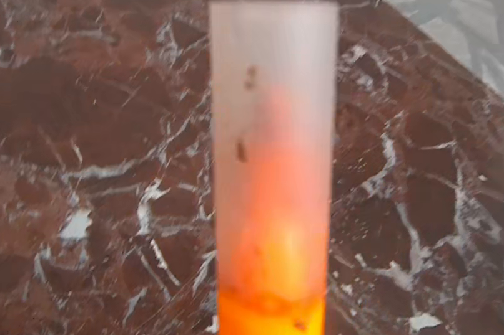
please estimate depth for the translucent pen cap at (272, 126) 0.049 m
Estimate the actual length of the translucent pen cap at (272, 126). 0.033 m
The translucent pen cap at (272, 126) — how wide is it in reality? 0.015 m
